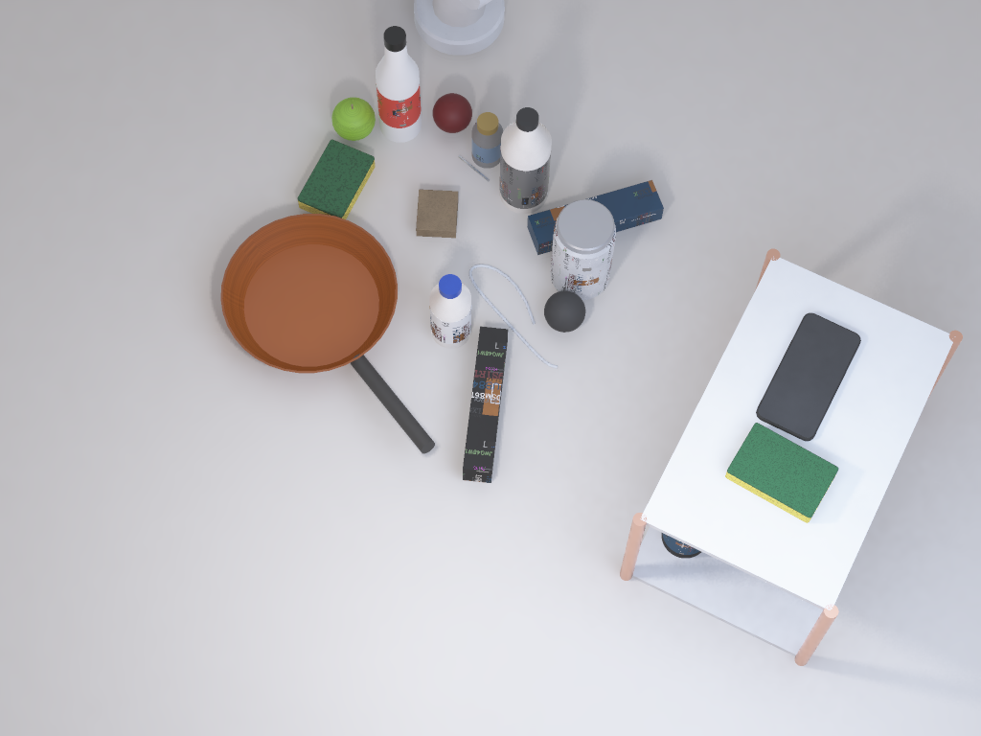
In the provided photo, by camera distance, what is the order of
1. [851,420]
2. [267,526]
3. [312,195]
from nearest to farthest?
[851,420]
[267,526]
[312,195]

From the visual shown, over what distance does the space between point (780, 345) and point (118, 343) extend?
89.9cm

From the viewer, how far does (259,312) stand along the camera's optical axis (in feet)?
8.665

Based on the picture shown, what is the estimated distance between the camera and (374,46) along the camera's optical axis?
9.239 feet

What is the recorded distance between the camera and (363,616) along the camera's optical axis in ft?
8.128

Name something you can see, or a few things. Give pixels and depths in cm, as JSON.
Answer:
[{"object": "box", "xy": [485, 404], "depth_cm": 254.7}]

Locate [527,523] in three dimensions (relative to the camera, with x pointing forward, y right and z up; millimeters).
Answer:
(2529, 48, -205)

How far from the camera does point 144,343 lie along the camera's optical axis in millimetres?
2626

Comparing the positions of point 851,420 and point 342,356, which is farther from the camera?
point 342,356

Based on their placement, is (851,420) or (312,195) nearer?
(851,420)

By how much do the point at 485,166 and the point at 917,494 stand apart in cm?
75.3

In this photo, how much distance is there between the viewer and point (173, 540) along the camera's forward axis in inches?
99.04

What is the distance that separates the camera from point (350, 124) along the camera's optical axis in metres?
2.707

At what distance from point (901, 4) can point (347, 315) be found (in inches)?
37.66

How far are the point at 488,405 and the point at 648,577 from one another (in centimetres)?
30.8

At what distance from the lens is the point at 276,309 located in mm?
2644

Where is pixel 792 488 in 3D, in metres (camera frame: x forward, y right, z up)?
(2.288, 0.359, -0.143)

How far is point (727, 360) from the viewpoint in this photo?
93.70 inches
